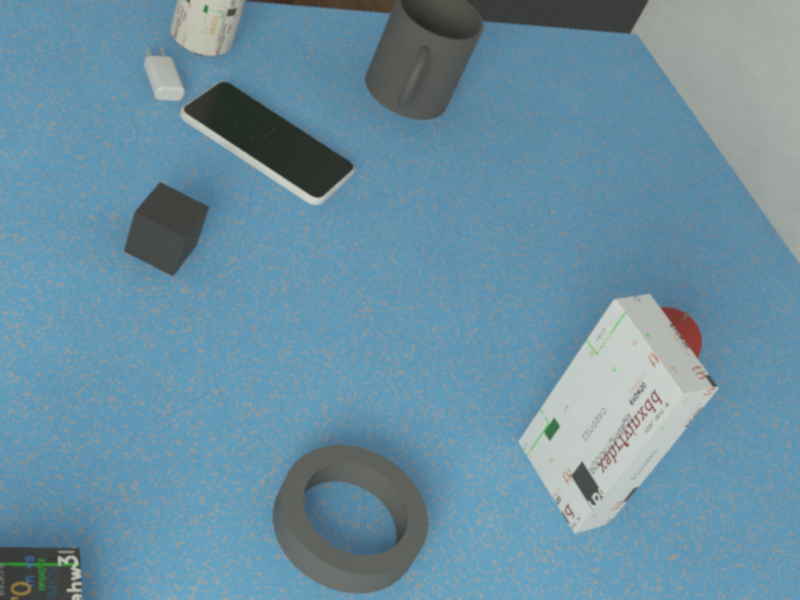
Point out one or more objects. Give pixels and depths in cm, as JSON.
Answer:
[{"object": "block", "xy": [166, 228], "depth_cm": 97.4}, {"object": "phone", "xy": [268, 142], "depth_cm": 114.4}]

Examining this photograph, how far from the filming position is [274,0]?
2133 mm

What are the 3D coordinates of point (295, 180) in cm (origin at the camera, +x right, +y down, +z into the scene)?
(-9.2, -10.5, 112.0)

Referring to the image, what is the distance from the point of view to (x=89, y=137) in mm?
1079

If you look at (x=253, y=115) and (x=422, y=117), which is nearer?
(x=253, y=115)

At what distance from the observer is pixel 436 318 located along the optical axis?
42.27 inches

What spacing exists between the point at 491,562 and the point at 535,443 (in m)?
0.11

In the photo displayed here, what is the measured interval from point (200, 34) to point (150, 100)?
0.300 feet

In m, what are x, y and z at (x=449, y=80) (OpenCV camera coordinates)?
(0.048, -0.214, 1.236)

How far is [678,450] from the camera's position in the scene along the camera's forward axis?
1.06 m

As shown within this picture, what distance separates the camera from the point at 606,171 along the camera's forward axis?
1.31 meters

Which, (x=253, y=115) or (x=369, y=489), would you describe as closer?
(x=369, y=489)

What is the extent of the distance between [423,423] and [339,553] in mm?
167

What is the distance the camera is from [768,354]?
1.20 meters

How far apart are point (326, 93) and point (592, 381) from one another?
0.46 m

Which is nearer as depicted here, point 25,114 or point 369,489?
point 369,489

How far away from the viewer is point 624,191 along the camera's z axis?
129.9 centimetres

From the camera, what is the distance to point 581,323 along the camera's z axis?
1.13 meters
